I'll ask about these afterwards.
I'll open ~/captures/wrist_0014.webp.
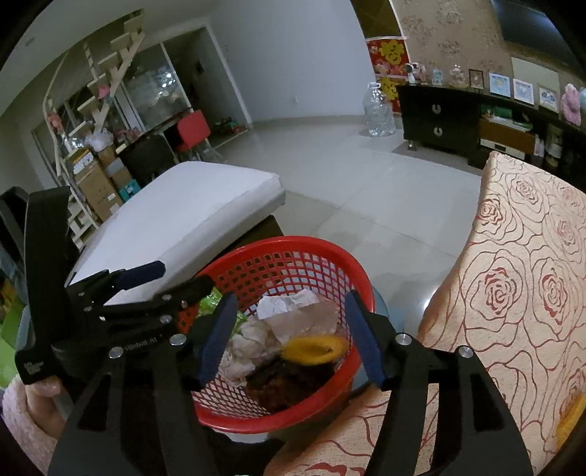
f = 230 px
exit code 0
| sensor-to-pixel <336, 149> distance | 5.2 feet |
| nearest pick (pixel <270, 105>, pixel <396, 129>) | pixel <396, 129> |
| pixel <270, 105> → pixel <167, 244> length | 9.7 feet |
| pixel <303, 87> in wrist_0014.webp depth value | 6.8 feet |
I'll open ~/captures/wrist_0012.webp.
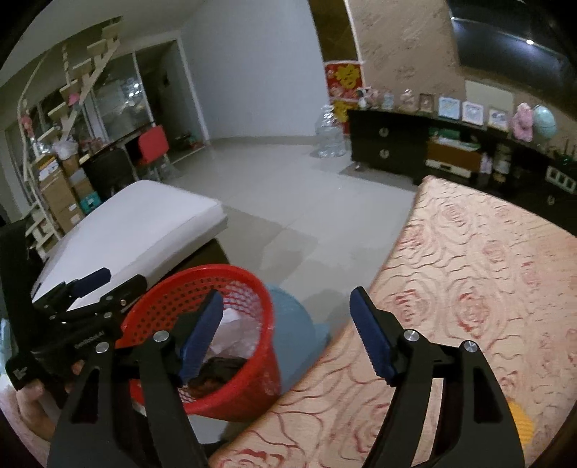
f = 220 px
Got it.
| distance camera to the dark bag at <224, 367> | 0.7 feet |
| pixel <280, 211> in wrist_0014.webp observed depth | 3.9 feet |
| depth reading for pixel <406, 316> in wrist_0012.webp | 0.8 feet |
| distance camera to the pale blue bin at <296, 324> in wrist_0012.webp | 1.3 feet |
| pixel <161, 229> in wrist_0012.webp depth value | 1.6 feet |
